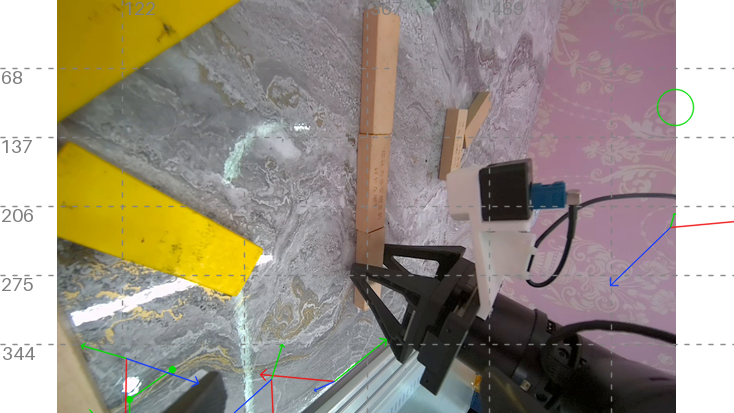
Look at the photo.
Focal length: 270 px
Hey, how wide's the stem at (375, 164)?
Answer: 0.027 m
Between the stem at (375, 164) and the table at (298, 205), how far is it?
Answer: 0.070 m
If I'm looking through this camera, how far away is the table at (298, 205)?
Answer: 0.184 m
